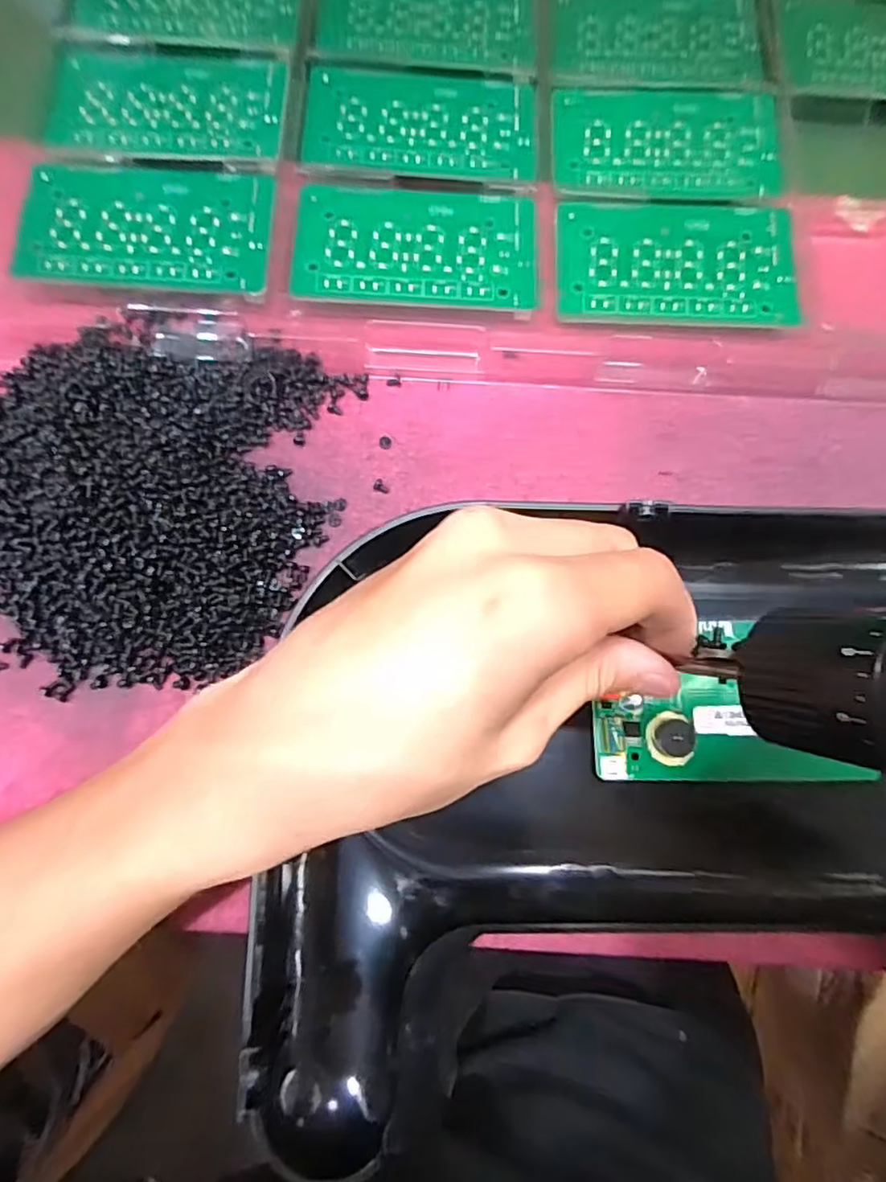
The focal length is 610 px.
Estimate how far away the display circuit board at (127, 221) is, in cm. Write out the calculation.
Opposite edges: (19, 221), (269, 237)
True size ~ 10.8 cm
Apparent size = sqrt((269 - 19)**2 + (237 - 221)**2) = 251 px
Depth = focal length * true size / apparent size = 610 * 10.8 / 251 = 26.2 cm
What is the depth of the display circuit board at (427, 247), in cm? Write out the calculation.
Opposite edges: (294, 241), (536, 255)
True size ~ 10.7 cm
Apparent size = sqrt((536 - 294)**2 + (255 - 241)**2) = 242 px
Depth = focal length * true size / apparent size = 610 * 10.7 / 242 = 27.0 cm
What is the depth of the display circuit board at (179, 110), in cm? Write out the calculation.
Opposite edges: (50, 98), (283, 114)
True size ~ 10.7 cm
Apparent size = sqrt((283 - 50)**2 + (114 - 98)**2) = 234 px
Depth = focal length * true size / apparent size = 610 * 10.7 / 234 = 27.9 cm
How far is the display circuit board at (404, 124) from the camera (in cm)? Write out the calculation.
Opposite edges: (304, 115), (536, 136)
True size ~ 10.9 cm
Apparent size = sqrt((536 - 304)**2 + (136 - 115)**2) = 233 px
Depth = focal length * true size / apparent size = 610 * 10.9 / 233 = 28.5 cm
